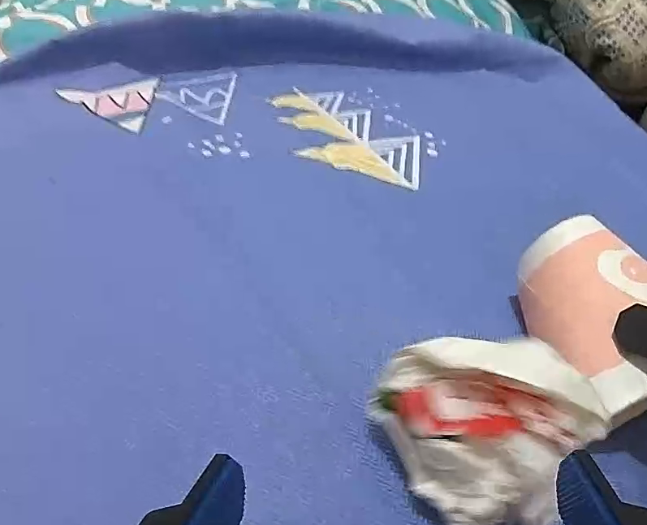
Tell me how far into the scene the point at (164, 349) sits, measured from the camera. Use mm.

183 mm

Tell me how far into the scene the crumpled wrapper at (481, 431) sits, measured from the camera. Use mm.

125 mm

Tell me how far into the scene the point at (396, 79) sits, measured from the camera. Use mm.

415 mm

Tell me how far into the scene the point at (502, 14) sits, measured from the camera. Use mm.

650 mm

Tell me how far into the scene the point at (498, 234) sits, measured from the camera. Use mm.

264 mm

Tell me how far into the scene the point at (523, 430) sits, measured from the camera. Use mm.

123 mm

